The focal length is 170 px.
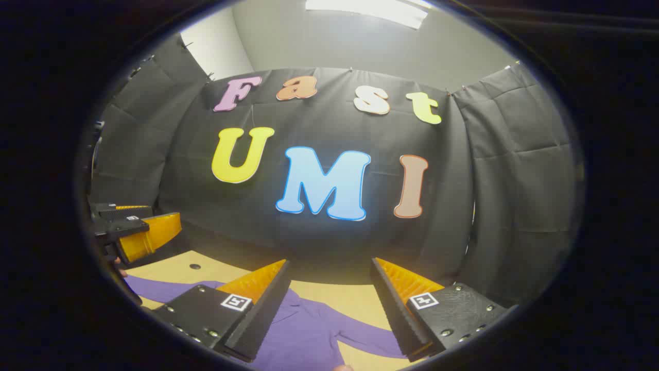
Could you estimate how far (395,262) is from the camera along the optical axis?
0.629m

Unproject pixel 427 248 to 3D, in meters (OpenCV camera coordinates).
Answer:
(0.442, 0.301, 0.622)

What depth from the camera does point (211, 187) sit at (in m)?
0.626

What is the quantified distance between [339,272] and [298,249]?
0.681ft

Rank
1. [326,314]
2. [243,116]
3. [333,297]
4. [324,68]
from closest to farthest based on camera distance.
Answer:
[326,314] < [333,297] < [243,116] < [324,68]

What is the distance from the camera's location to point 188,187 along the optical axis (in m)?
0.616

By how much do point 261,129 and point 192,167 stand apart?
443mm

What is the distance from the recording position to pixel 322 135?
0.673 meters

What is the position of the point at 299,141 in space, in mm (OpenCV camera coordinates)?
(-129, -232, 669)

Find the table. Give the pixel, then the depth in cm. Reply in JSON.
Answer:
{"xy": [355, 299], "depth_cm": 48.8}

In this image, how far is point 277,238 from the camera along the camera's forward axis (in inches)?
23.84

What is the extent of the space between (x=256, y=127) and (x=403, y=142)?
2.270 feet

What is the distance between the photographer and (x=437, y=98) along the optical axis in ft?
2.396

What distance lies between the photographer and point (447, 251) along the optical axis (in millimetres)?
586

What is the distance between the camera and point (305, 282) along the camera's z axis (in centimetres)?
58.4

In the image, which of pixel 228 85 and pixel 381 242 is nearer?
pixel 381 242

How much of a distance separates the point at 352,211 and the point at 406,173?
0.294 m

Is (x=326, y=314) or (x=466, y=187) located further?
(x=466, y=187)
